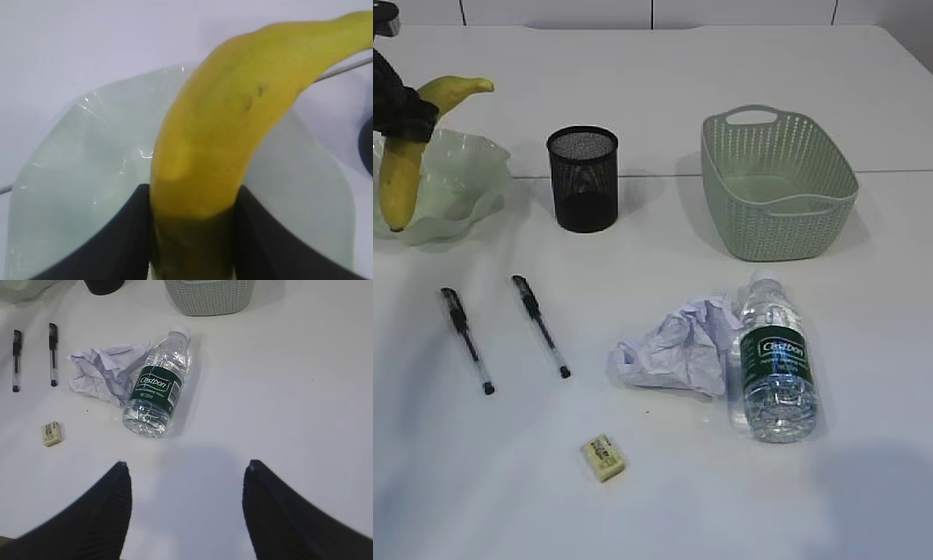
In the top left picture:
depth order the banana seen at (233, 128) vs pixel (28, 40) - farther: pixel (28, 40)
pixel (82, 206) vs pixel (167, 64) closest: pixel (82, 206)
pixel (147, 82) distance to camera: 10 inches
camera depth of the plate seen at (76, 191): 9 inches
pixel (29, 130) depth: 10 inches
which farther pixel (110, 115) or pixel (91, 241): pixel (110, 115)
